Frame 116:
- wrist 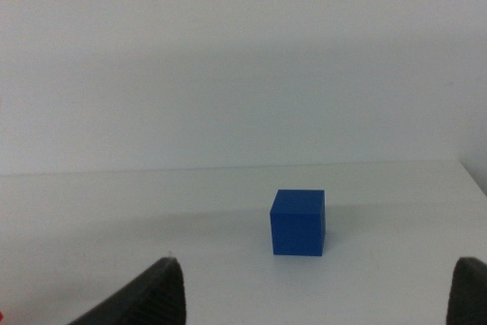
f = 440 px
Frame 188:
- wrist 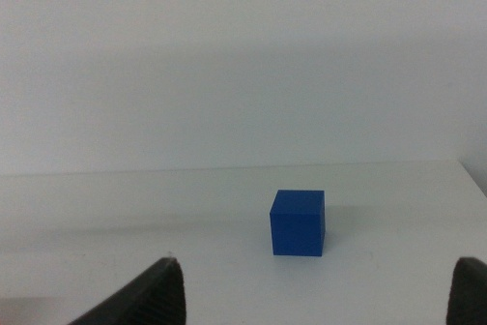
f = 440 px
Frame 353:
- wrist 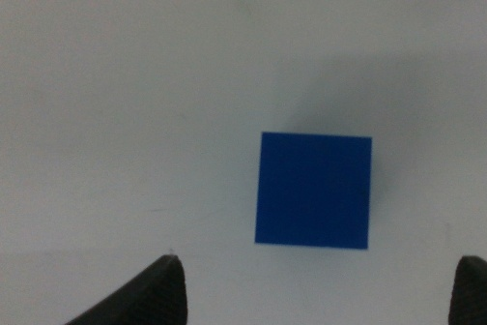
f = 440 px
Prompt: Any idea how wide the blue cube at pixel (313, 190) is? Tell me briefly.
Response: 4.8 centimeters

